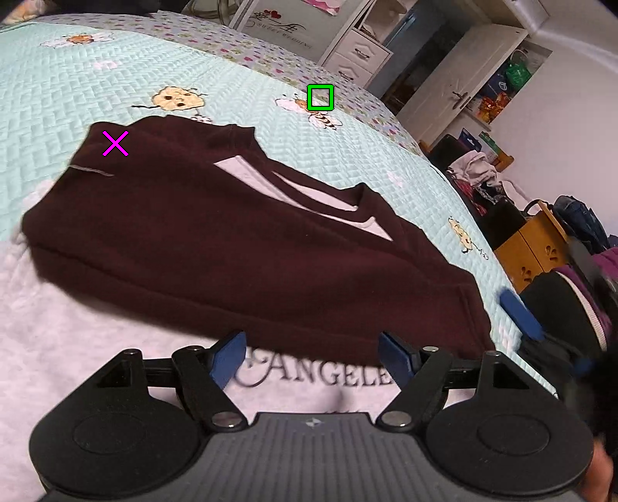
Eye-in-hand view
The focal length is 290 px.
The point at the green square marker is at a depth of 70cm.
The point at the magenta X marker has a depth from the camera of 17cm.
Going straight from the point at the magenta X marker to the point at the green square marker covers 68cm.
